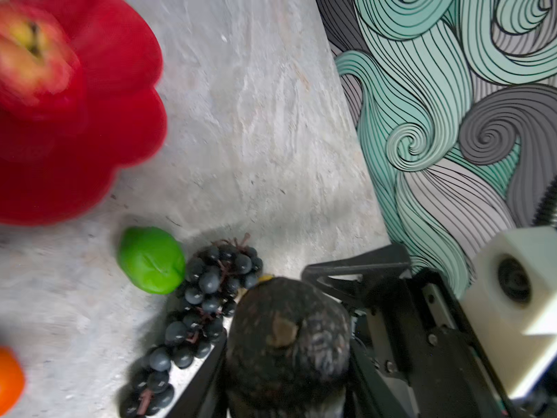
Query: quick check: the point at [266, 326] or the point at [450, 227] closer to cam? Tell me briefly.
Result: The point at [266, 326] sits closer.
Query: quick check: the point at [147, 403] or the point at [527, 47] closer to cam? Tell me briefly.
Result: The point at [147, 403] sits closer.
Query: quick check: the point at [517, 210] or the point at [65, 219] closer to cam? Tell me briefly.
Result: The point at [65, 219] sits closer.
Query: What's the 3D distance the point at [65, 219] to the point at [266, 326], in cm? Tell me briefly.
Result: Straight line: 19.0 cm.
